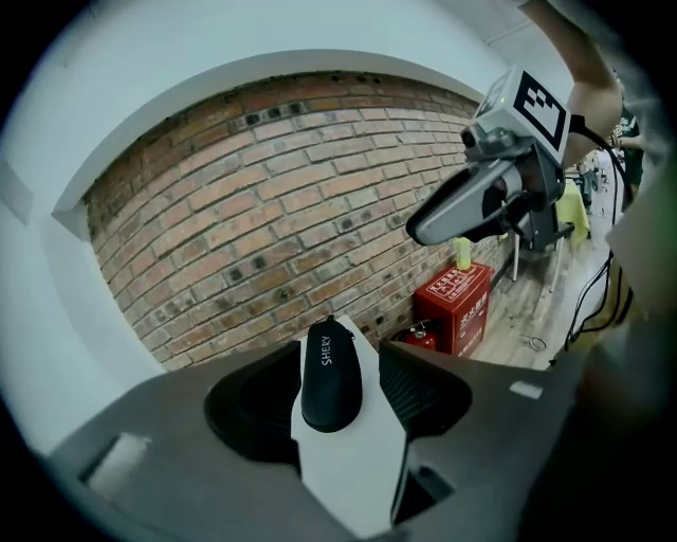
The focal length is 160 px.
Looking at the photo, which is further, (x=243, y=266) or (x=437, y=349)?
(x=437, y=349)

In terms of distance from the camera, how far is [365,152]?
1.511 ft

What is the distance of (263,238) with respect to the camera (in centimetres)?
41.5

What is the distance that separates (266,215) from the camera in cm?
40.4

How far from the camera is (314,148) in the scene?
0.407 meters

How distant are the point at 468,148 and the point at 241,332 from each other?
643 mm

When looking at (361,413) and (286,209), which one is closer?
(361,413)

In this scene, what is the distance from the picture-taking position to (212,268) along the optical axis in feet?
1.237

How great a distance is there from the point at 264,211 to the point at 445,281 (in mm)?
718

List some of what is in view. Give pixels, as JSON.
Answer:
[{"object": "black glasses case", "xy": [331, 376]}]

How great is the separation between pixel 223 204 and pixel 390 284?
2.000 feet

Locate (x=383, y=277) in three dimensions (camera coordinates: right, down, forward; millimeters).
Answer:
(159, 38, 582)

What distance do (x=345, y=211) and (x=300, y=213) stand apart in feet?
0.448

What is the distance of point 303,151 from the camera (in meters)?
0.399

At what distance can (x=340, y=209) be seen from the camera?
0.473 meters

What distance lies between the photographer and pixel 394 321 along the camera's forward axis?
2.148 feet

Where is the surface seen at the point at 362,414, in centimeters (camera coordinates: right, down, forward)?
(2.5, 16.9, 14.5)

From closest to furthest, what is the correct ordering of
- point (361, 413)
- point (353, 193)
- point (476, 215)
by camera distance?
point (476, 215), point (361, 413), point (353, 193)
